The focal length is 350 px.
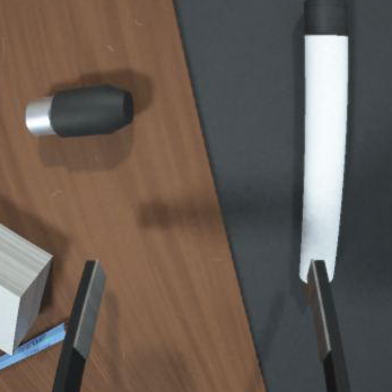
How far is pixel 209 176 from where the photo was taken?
0.426 feet

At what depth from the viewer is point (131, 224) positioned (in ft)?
0.47

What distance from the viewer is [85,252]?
0.15m

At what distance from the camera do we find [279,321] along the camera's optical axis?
15.8cm

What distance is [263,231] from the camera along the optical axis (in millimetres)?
139

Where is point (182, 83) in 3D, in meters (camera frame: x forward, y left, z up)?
(0.117, 0.005, 0.039)

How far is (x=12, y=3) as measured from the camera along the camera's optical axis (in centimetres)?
11.2

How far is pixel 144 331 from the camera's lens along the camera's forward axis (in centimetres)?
16.9

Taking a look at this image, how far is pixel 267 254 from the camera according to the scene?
0.14 meters

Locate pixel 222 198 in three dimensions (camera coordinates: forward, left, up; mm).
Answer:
(135, -10, -1)

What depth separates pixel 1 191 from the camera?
14.6 cm
